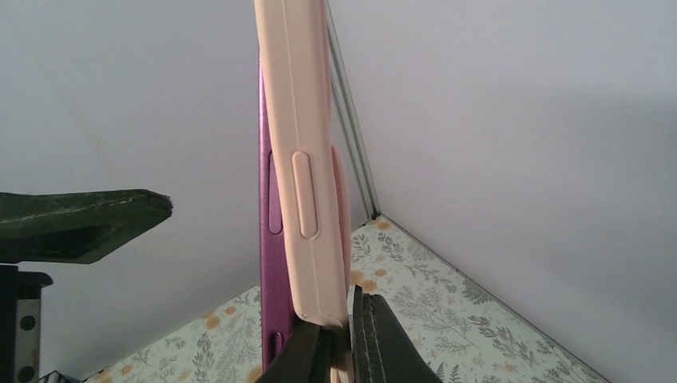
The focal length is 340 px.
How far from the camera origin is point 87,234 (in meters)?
0.132

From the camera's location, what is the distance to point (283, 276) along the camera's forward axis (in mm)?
79

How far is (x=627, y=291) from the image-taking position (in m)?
0.340

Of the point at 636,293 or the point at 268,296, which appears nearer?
the point at 268,296

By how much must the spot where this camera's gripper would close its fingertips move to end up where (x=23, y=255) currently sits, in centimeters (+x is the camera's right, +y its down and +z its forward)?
(-11.9, -1.1, 3.0)

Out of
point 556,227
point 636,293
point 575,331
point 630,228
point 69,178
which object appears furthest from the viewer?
point 69,178

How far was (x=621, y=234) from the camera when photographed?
0.318 metres

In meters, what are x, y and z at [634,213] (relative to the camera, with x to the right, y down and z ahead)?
(0.259, 0.017, 0.299)

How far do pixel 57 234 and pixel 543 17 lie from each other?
36.9cm

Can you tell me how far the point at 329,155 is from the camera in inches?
2.71

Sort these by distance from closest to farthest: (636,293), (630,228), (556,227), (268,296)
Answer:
(268,296)
(630,228)
(636,293)
(556,227)

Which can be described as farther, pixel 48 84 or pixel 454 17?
pixel 48 84

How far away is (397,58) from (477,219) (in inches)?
10.44

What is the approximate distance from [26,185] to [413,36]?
0.619 metres

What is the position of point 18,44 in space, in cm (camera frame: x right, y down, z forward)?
(-44.0, -20.6, 46.6)

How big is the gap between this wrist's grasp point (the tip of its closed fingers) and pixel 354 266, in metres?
0.606

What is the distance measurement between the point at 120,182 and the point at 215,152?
0.164 meters

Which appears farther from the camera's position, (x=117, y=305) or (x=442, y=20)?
(x=117, y=305)

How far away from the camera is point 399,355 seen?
6.1 cm

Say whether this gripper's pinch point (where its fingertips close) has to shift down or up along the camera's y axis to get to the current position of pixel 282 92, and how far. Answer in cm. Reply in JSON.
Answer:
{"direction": "up", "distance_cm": 5.3}

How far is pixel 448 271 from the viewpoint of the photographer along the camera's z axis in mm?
616

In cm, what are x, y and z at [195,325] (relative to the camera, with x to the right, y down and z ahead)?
(-28.1, 25.7, 66.6)

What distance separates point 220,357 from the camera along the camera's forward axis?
0.587 meters

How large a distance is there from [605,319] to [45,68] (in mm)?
795

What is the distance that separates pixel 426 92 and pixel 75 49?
1.677ft

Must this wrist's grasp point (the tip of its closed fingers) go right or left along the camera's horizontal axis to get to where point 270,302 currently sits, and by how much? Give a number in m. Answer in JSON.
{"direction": "left", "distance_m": 0.018}

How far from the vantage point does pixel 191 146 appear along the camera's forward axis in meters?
0.613
